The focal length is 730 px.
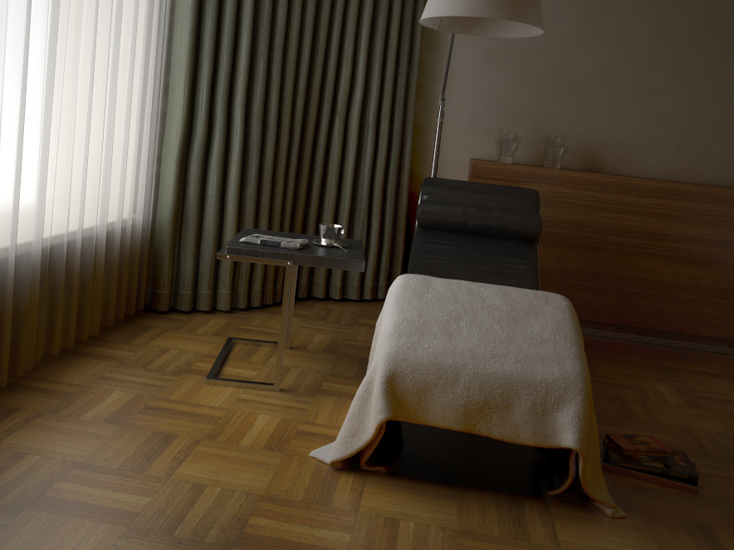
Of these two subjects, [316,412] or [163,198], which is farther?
[163,198]

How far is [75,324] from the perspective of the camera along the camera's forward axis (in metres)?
2.93

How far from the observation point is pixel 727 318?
406cm

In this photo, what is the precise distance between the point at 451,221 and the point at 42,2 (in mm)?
1917

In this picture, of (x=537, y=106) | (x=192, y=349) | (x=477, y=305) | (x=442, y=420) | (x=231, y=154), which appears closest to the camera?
(x=442, y=420)

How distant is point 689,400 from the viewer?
10.6 ft

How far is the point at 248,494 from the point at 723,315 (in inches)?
120

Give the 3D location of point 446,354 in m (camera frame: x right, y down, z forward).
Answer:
(0.23, 0.23, 2.17)

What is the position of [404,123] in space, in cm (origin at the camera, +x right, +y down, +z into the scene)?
(22, -90, 427)

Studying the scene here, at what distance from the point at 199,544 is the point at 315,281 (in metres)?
2.52

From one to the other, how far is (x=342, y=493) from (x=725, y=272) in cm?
285

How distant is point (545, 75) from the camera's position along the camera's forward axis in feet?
14.3

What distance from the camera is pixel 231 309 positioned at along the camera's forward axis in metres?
3.84

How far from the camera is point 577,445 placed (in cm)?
203

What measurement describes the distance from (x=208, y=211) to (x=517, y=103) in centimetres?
202

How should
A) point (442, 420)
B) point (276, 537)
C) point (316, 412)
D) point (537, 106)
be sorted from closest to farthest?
point (276, 537) → point (442, 420) → point (316, 412) → point (537, 106)

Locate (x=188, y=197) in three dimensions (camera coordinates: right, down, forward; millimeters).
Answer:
(-872, -375, 3537)

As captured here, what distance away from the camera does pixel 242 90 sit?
11.5 ft

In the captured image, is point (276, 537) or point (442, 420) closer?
point (276, 537)

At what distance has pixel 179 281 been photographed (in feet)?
11.8

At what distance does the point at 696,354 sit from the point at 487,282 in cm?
152

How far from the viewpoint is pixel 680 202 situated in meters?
3.98
